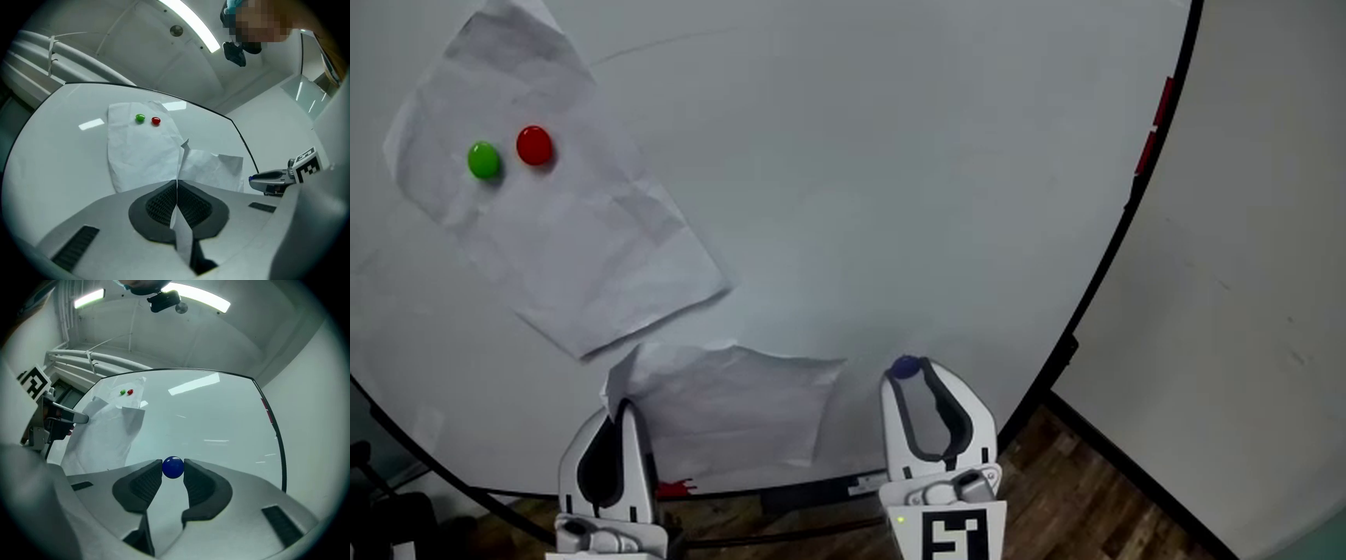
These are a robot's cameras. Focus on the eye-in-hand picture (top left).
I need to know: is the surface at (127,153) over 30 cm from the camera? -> nope
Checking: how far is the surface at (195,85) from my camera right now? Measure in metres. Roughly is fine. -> 1.69 m
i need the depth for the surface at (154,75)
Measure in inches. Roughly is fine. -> 57 in
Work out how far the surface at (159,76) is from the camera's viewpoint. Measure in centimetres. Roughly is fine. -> 149 cm
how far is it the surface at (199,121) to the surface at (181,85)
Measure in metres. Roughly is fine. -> 1.78 m
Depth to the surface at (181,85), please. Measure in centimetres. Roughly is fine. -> 170 cm
